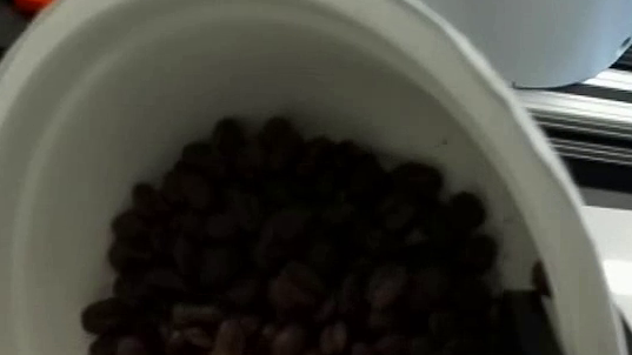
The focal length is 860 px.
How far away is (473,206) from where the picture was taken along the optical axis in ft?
0.60

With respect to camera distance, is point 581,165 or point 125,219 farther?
point 581,165

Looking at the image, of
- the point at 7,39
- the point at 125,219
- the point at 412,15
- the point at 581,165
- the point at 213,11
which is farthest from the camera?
the point at 7,39

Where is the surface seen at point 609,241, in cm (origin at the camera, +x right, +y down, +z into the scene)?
(14.0, 3.0, 40.1)

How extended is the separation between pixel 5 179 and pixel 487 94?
0.369 feet

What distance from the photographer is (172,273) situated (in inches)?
8.33

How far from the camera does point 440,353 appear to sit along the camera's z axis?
18.3 cm

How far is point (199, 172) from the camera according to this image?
21.1 centimetres

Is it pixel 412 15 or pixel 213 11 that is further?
pixel 213 11

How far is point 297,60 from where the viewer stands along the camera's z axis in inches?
7.30

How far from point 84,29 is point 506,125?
0.09 m

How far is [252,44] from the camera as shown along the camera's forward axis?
0.18 metres

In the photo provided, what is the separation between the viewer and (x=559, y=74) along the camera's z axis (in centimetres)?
43.9

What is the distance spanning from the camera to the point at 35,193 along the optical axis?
20.1cm

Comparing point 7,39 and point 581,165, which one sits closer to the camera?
point 581,165

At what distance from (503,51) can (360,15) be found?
29.8 centimetres

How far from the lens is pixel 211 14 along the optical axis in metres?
0.18

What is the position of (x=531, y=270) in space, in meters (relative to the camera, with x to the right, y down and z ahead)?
(0.043, 0.019, 0.168)

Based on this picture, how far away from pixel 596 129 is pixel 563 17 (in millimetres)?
66

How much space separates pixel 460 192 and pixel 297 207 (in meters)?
0.04

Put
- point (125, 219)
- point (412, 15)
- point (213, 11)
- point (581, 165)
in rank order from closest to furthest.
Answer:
1. point (412, 15)
2. point (213, 11)
3. point (125, 219)
4. point (581, 165)

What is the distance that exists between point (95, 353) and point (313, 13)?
0.10 metres

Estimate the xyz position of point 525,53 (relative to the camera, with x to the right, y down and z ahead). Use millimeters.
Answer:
(105, -62, 430)
